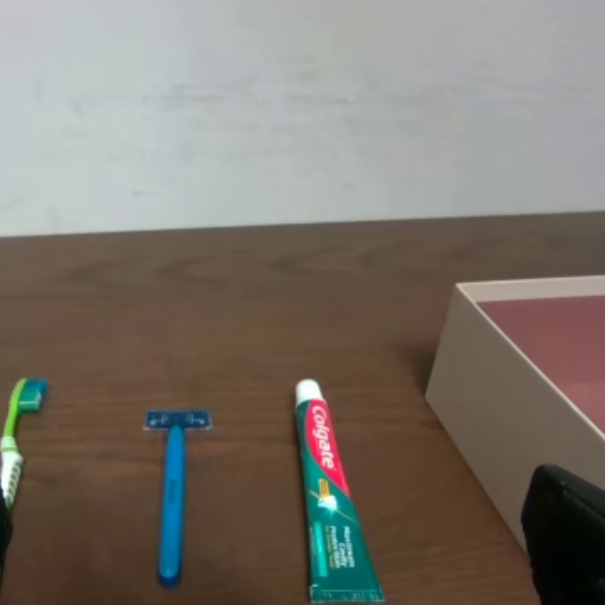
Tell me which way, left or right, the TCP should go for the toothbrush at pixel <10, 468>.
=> left
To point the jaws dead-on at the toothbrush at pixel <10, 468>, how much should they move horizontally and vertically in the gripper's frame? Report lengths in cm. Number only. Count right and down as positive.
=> (-13.7, 14.6)
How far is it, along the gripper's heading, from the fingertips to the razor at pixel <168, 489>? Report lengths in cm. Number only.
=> 14.5
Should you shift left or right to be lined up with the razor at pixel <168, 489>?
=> left
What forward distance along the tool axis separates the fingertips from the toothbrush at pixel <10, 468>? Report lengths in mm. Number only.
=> 162
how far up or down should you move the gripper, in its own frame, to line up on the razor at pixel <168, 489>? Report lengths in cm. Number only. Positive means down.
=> 14.4
